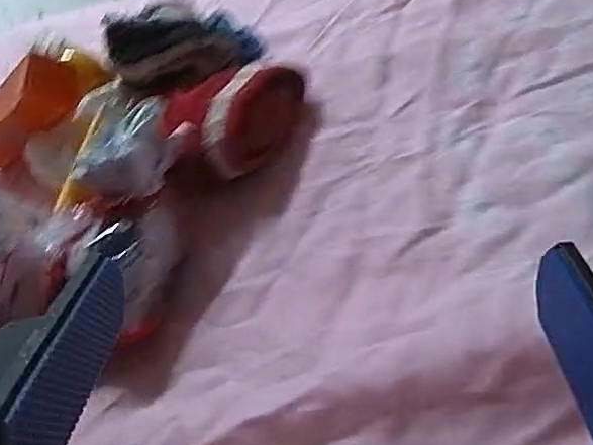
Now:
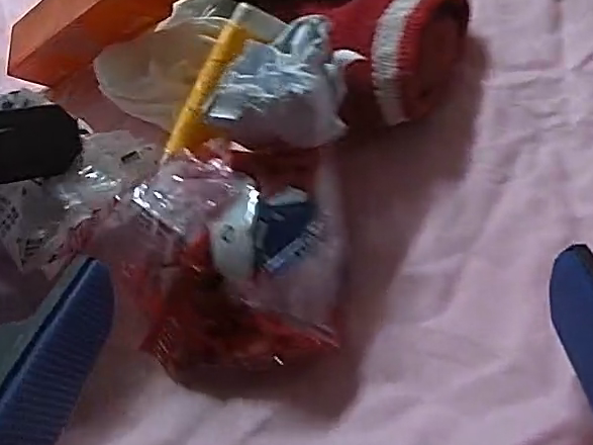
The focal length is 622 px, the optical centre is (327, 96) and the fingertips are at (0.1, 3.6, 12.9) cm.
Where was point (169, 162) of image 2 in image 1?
[56, 214]
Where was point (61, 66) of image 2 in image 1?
[4, 154]
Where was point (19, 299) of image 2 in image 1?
out of view
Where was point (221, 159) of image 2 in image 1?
[91, 210]
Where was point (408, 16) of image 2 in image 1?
[237, 92]
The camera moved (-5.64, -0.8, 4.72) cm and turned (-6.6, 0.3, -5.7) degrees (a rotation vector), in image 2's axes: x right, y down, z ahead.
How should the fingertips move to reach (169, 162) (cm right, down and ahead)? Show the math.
In image 1: (56, 214)
Lens distortion: too large to triangulate
Estimated depth ~ 15.3 cm
Right of the camera = (x - centre x) * depth / focal length = (169 - 327) * 15.3 / 622 = -3.9 cm
Down from the camera = (y - centre y) * depth / focal length = (162 - 96) * 15.3 / 622 = 1.6 cm
From the fingertips = (right, down, depth) - fingertips = (-3.9, 1.6, 15.3) - (0.1, 3.6, 12.9) = (-4.0, -2.0, 2.4) cm
Is that point where the fingertips would close? no
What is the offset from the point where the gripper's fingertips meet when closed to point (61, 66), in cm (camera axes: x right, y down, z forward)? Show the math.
In image 1: (4, 154)
Lens distortion: too large to triangulate
Estimated depth ~ 23.4 cm
Right of the camera ~ -10.7 cm
Down from the camera ~ -1.2 cm
From the fingertips = (right, down, depth) - fingertips = (-10.7, -1.2, 23.4) - (0.1, 3.6, 12.9) = (-10.8, -4.8, 10.5) cm
Is that point where the fingertips would close? no
